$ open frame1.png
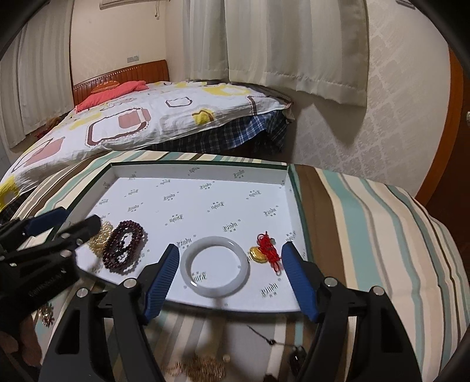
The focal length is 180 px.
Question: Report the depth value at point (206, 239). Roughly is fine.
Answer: The depth of point (206, 239) is 0.20m.

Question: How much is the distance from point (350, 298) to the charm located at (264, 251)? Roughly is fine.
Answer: Between point (350, 298) and the charm located at (264, 251), the distance is 0.13m.

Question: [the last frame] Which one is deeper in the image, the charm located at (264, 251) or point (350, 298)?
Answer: For point (350, 298) versus the charm located at (264, 251), the deeper object is the charm located at (264, 251).

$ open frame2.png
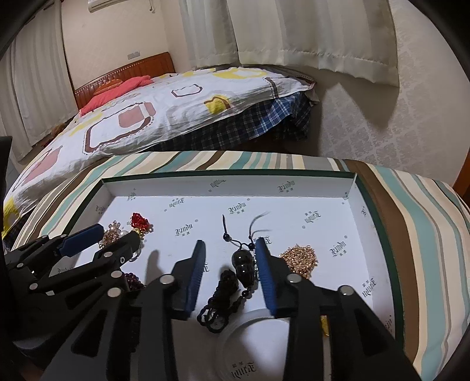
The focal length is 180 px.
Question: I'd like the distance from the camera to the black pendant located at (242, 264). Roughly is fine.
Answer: The depth of the black pendant located at (242, 264) is 0.13m.

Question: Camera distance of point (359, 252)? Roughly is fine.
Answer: In this image, the depth of point (359, 252) is roughly 0.13m.

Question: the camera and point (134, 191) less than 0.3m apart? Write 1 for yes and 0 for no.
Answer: 1

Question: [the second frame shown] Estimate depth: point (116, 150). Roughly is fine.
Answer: Measured from the camera, point (116, 150) is 0.42m away.

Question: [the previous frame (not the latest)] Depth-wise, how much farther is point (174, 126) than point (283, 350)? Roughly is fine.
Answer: Seen from the camera, point (174, 126) lies further off than point (283, 350) by about 0.48m.

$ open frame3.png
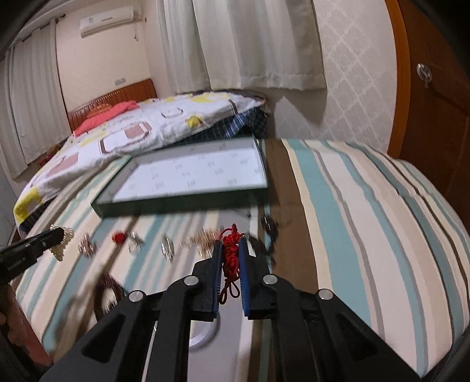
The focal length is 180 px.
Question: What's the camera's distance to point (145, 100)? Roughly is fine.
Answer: The camera sees point (145, 100) at a depth of 2.17m.

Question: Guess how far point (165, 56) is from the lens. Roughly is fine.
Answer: Point (165, 56) appears at a camera distance of 1.28m.

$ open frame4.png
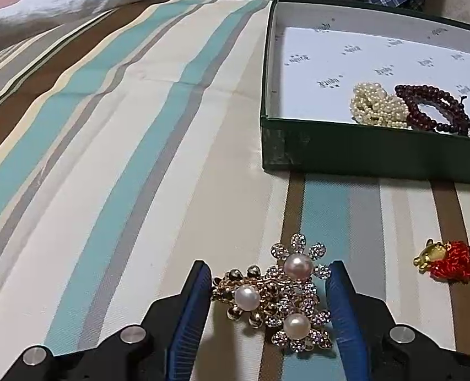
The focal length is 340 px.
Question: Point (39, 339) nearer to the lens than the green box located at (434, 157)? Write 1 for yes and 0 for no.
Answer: 1

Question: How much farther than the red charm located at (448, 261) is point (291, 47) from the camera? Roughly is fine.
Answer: The depth of point (291, 47) exceeds that of the red charm located at (448, 261) by 0.15m.

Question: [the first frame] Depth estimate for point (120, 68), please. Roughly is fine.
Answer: Point (120, 68) lies at roughly 1.60m from the camera.

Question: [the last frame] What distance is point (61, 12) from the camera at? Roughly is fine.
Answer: The distance between the lens and point (61, 12) is 0.40m.

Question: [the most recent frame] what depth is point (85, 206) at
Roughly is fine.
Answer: The camera is separated from point (85, 206) by 0.17m.

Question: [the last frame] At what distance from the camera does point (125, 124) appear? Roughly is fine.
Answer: The depth of point (125, 124) is 0.22m.

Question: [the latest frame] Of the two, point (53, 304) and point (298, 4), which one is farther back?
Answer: Between point (53, 304) and point (298, 4), the greater distance from the camera belongs to point (298, 4).

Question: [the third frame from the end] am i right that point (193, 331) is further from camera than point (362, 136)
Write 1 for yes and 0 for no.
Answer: 0

